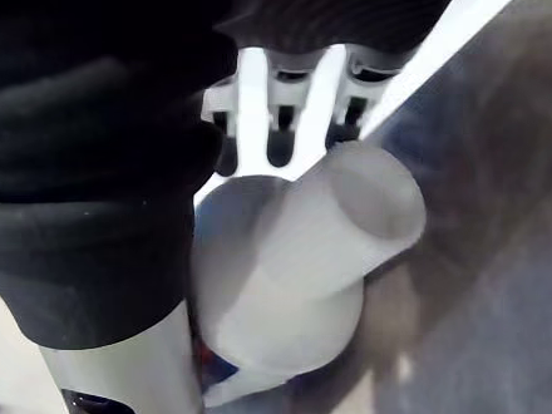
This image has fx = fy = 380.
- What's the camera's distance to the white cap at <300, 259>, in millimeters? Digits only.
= 82
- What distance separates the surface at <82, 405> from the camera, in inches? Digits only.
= 2.9
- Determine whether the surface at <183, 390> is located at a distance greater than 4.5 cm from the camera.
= yes
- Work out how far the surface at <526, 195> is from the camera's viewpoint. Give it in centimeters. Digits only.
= 9.4
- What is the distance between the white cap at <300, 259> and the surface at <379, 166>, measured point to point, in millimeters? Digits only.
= 26
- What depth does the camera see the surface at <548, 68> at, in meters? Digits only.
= 0.092
